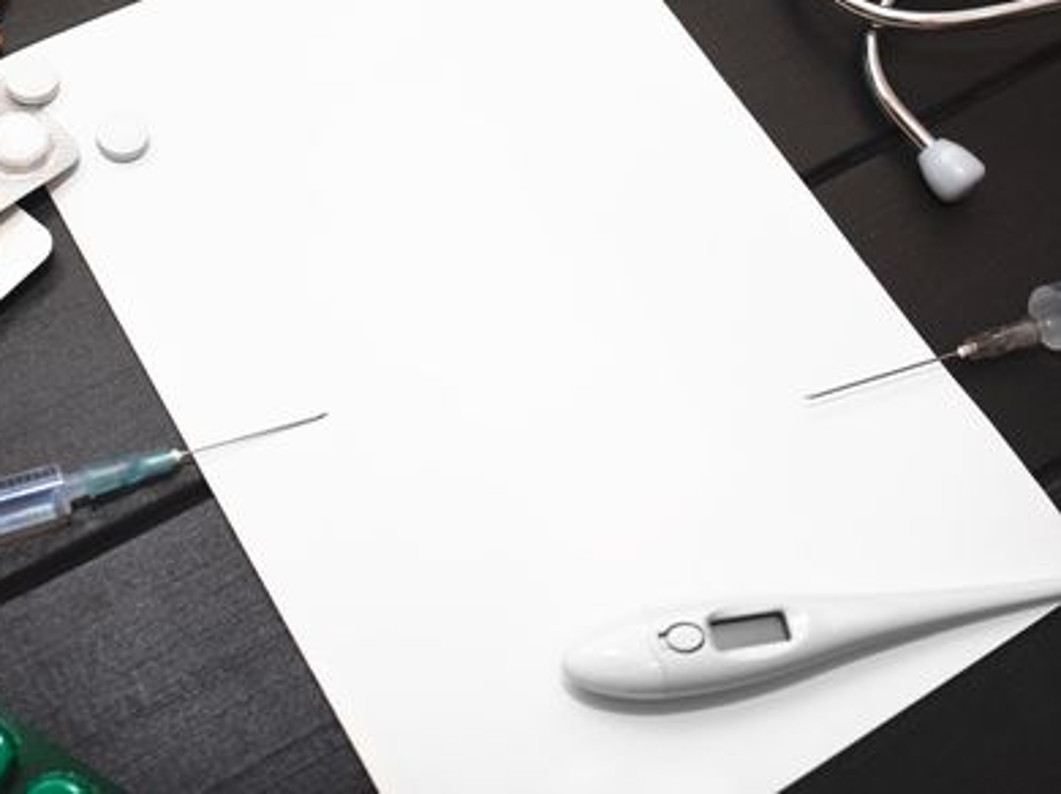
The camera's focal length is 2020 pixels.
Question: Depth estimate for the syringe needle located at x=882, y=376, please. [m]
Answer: approx. 0.499 metres

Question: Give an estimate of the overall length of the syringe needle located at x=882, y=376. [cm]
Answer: approx. 3.9 centimetres

